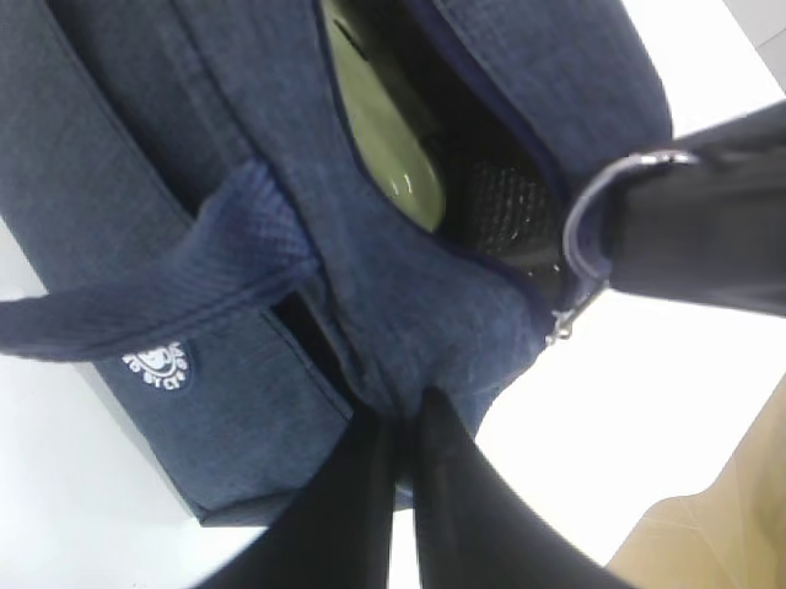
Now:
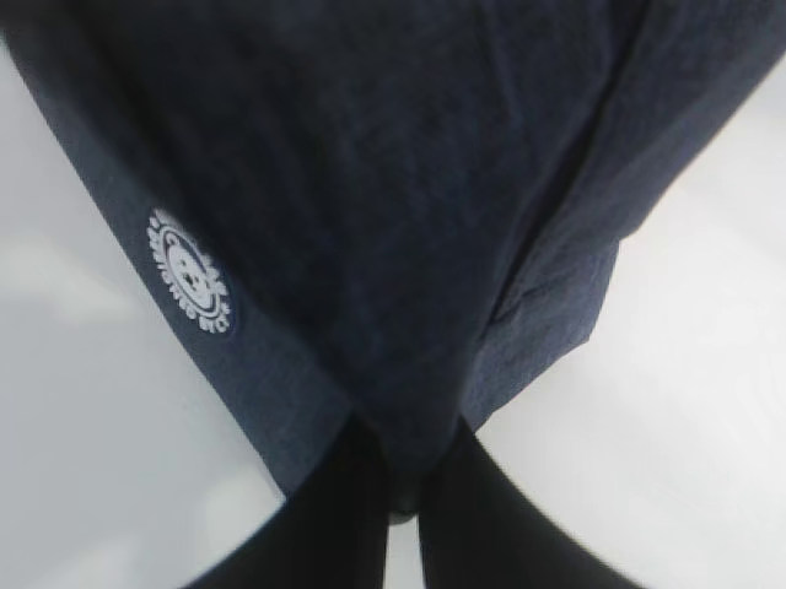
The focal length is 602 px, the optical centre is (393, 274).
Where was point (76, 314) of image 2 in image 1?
out of view
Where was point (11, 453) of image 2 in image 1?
out of view
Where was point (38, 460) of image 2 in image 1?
out of view
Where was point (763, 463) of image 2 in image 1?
hidden
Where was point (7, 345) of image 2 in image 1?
out of view
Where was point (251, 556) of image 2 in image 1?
on the gripper
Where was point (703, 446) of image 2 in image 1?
hidden
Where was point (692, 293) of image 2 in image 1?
hidden
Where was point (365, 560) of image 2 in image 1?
on the gripper
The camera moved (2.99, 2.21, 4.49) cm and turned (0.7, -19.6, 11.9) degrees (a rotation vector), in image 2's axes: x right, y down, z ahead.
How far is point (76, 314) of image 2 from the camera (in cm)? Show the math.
Match in image 1: out of view, so can't triangulate
Depth ≈ 23.3 cm
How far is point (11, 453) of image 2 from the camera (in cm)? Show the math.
Match in image 1: out of view, so can't triangulate
Depth ≈ 21.4 cm
